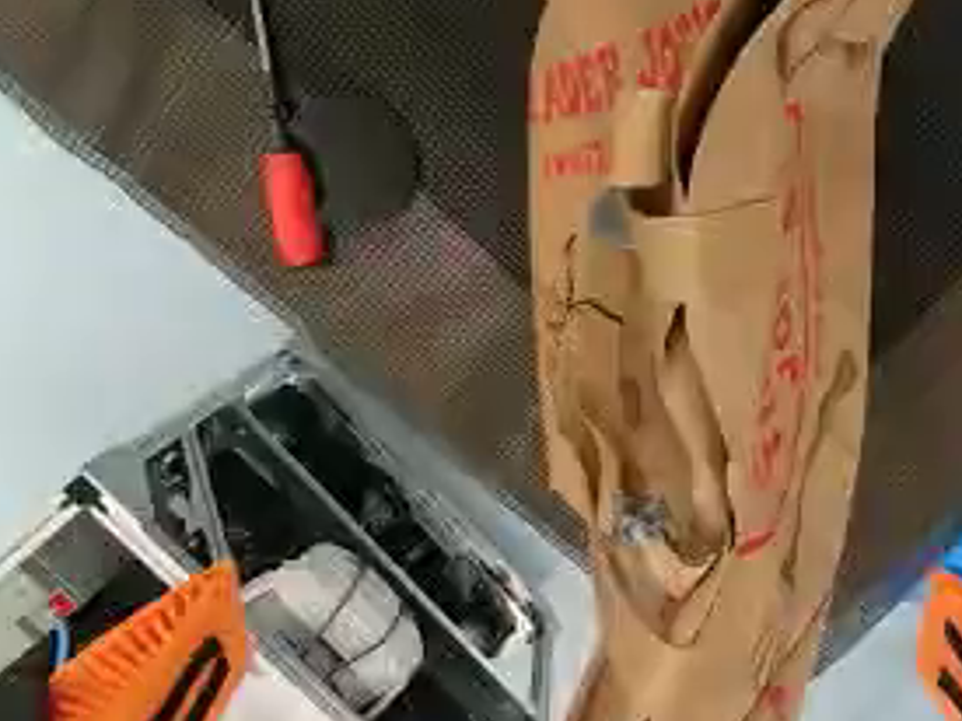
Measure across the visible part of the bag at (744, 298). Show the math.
Physical span ≈ 19.2 cm
Endpoints: (533, 256), (865, 323)
Span in pixels = √((865 - 533)² + (323 - 256)²) = 339 px
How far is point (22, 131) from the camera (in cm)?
107.6
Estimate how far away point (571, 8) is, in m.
0.364
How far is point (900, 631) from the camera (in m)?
1.333
